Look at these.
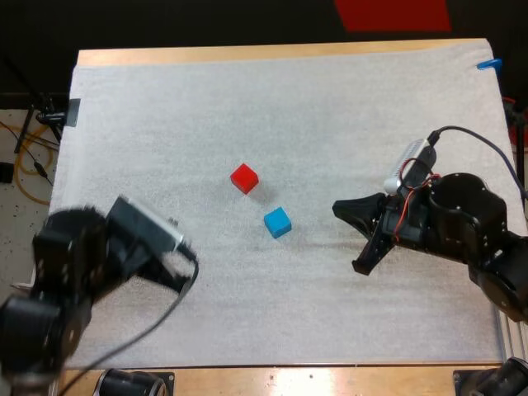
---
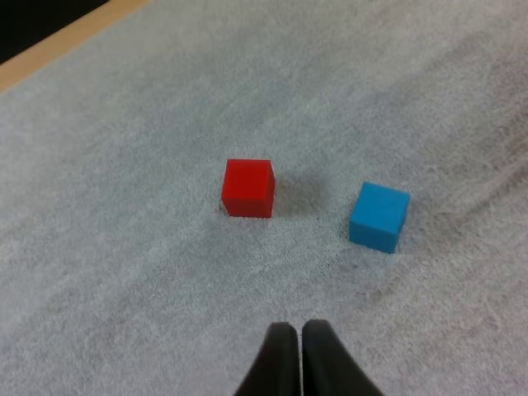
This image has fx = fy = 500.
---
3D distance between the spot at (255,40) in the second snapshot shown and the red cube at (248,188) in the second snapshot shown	219 mm
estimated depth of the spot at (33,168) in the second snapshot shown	510 mm
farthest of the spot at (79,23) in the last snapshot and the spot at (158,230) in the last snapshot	the spot at (79,23) in the last snapshot
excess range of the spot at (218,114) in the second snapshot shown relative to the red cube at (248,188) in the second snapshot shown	96 mm
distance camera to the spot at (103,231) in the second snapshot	466 mm
